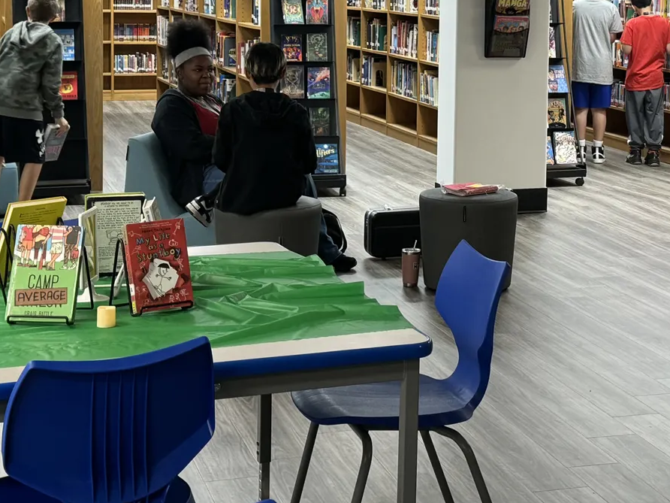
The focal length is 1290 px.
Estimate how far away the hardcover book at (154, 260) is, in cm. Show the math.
Endpoints: (152, 220), (163, 311)
Physical span ≈ 22.7 cm
Apparent span = √((163 - 152)² + (311 - 220)²) = 92 px
Distance = focal length · physical span / apparent span = 1290 · 22.7 / 92 = 318.3 cm
